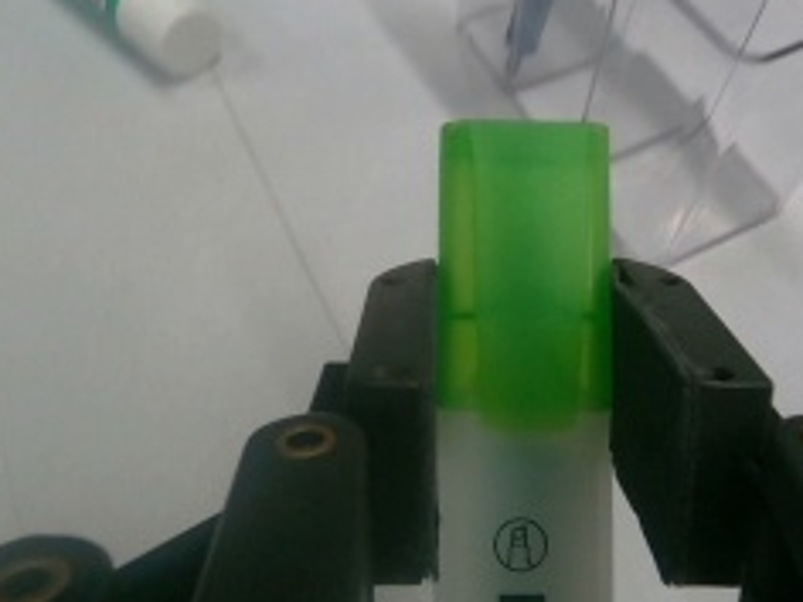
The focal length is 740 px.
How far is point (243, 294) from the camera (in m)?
0.218
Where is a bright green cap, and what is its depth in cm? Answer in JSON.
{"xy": [522, 168], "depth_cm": 9.4}
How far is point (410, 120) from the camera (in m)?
0.254
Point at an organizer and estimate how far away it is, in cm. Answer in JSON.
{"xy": [627, 22], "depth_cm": 18.0}
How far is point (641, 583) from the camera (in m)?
0.181
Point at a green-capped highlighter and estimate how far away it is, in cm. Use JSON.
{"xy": [522, 593], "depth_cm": 8.8}
